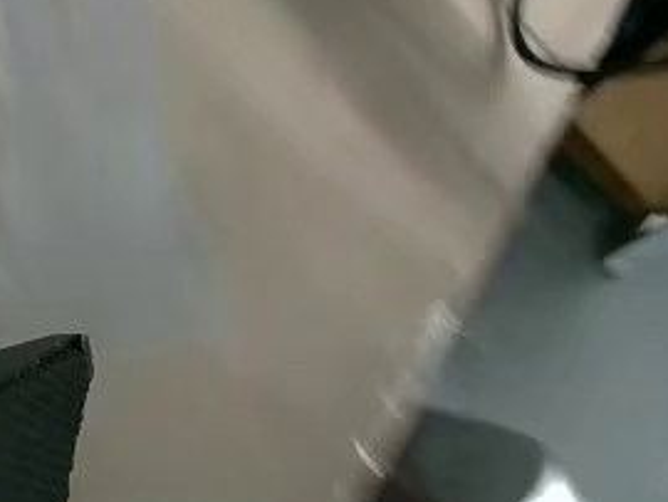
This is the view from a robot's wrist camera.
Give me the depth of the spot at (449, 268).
28.7 cm.
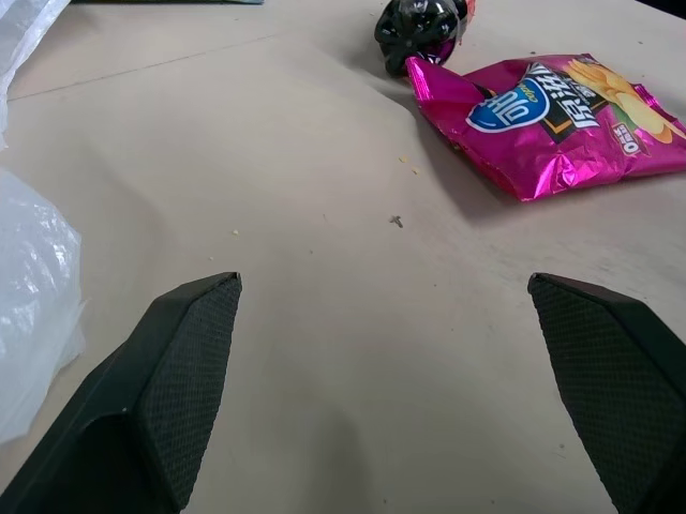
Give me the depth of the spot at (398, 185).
21.9 cm.
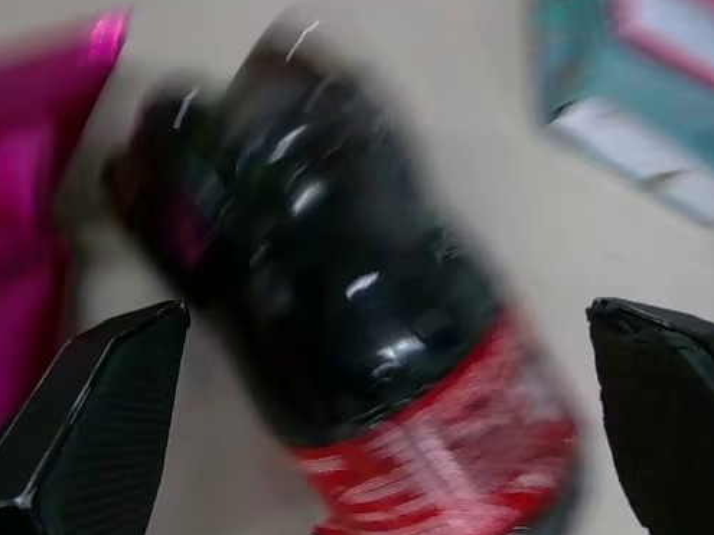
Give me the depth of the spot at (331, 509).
10.0 cm.
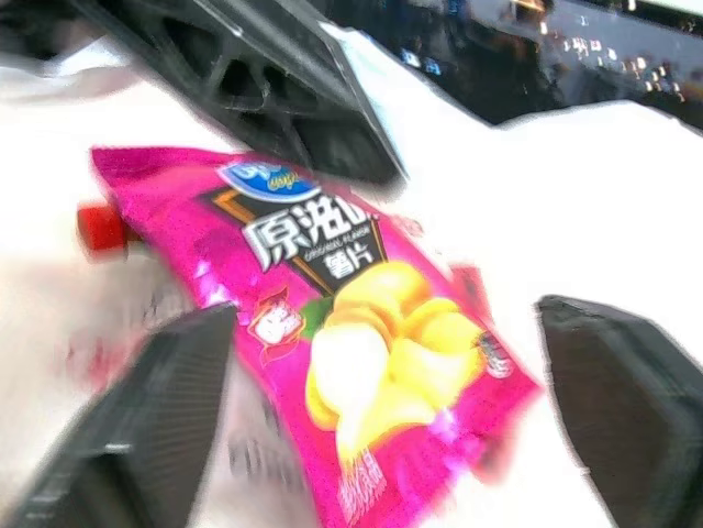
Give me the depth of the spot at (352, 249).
16.7 cm.
